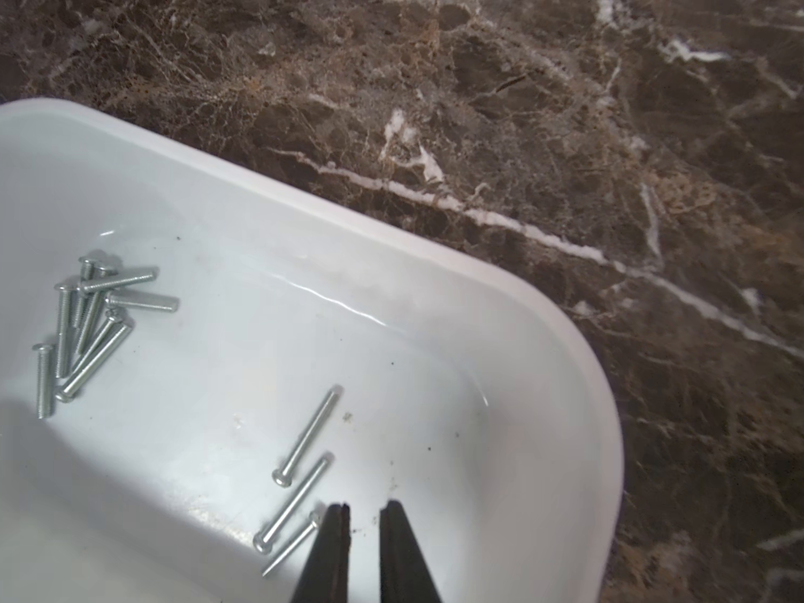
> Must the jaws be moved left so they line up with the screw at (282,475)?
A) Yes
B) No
A
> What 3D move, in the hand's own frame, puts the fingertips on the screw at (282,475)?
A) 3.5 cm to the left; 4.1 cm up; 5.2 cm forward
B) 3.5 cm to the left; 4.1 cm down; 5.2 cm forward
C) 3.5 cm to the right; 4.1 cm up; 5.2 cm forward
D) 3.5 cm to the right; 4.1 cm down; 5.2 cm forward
B
